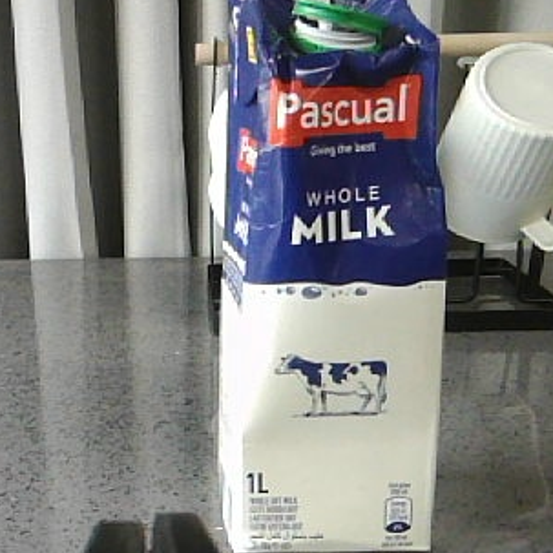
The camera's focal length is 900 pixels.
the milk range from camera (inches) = 11.5
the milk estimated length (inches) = 7.5
